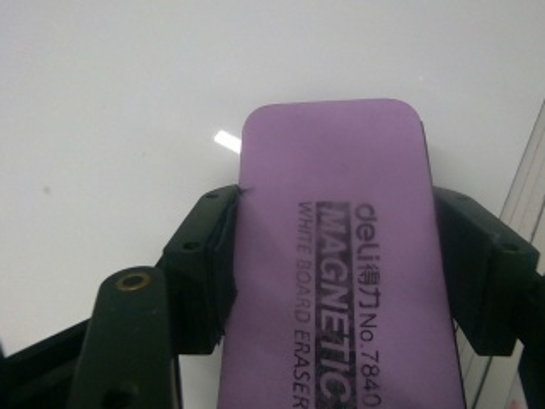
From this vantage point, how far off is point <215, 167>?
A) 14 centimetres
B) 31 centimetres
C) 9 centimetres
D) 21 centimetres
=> A)
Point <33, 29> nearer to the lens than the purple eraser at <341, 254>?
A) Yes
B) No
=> B)
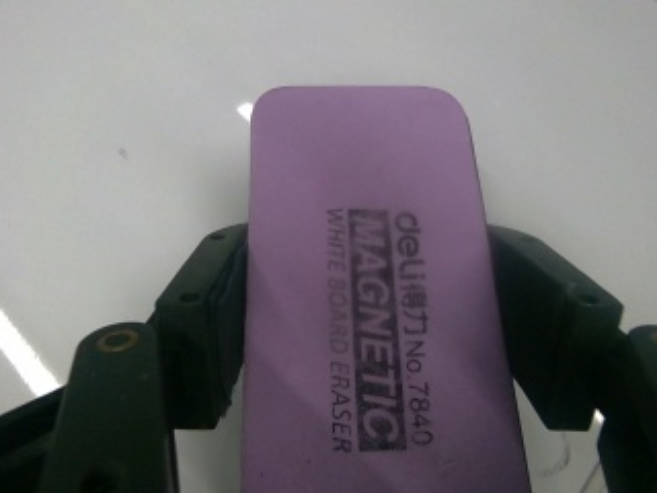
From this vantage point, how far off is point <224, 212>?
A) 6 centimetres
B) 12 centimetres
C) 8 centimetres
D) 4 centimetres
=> B)
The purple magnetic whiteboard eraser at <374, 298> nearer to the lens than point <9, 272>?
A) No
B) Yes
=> B)
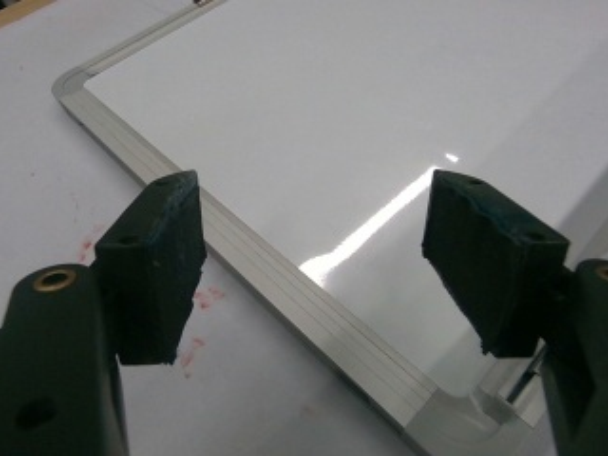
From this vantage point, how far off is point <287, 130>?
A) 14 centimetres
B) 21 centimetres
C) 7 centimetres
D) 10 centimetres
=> B)
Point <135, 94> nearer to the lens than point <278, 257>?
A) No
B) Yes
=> A)
